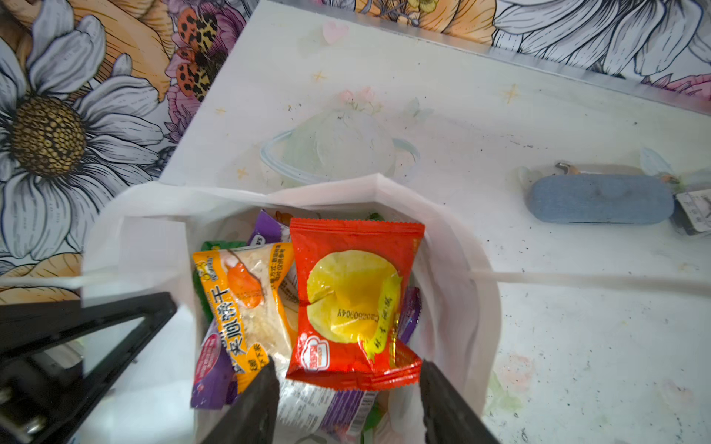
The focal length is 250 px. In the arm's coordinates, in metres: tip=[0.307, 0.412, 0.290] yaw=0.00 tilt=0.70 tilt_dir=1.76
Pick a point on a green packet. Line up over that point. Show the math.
Green packet: pixel (213, 244)
Where the gripper would land: (361, 346)
Gap right in the image ~ -0.112 m
Gap up in the image ~ 0.064 m
Image right, in the arm's axes = (cos(yaw), sin(yaw)) = (cos(0.00), sin(0.00)) = (1.000, 0.000)
Image up, in the arm's axes = (-sin(yaw), cos(yaw)) = (0.000, 1.000)
Move = gap right * image right + gap up * image up = -0.112 * (1.000, 0.000) + 0.064 * (0.000, 1.000) = (-0.112, 0.064) m
New position = tip + move = (0.307, 0.412) + (-0.112, 0.064) = (0.195, 0.476) m
Length of the move = sqrt((-0.112)**2 + 0.064**2) = 0.129 m
Lined up already (within 0.02 m)? 0.129 >= 0.02, so no
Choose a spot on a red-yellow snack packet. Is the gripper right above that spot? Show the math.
Red-yellow snack packet: pixel (354, 258)
Where the gripper would land: (361, 346)
Gap right in the image ~ -0.002 m
Gap up in the image ~ 0.048 m
Image right, in the arm's axes = (cos(yaw), sin(yaw)) = (cos(0.00), sin(0.00)) = (1.000, 0.000)
Image up, in the arm's axes = (-sin(yaw), cos(yaw)) = (0.000, 1.000)
Move = gap right * image right + gap up * image up = -0.002 * (1.000, 0.000) + 0.048 * (0.000, 1.000) = (-0.002, 0.048) m
New position = tip + move = (0.307, 0.412) + (-0.002, 0.048) = (0.305, 0.460) m
Length of the move = sqrt((-0.002)**2 + 0.048**2) = 0.048 m
Lined up (within 0.02 m)? 0.048 >= 0.02, so no
